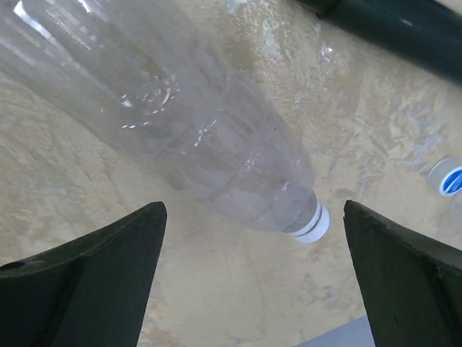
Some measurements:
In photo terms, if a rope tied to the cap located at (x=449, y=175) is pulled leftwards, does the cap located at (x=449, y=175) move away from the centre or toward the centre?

toward the centre

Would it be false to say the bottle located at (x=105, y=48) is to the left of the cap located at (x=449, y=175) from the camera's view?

no

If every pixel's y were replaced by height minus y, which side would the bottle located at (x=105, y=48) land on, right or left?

left

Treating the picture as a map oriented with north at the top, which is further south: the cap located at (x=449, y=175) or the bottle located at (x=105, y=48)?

the cap

